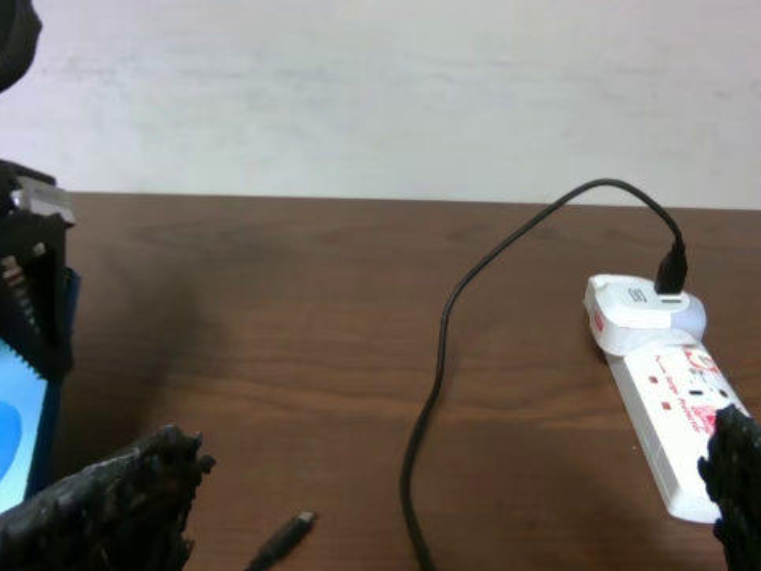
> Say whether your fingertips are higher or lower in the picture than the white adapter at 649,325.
Lower.
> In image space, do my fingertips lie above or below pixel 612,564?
Above.
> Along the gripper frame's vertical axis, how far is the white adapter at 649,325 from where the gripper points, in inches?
Down by 3.5 in.
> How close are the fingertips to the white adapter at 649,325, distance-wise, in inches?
10.5 in.
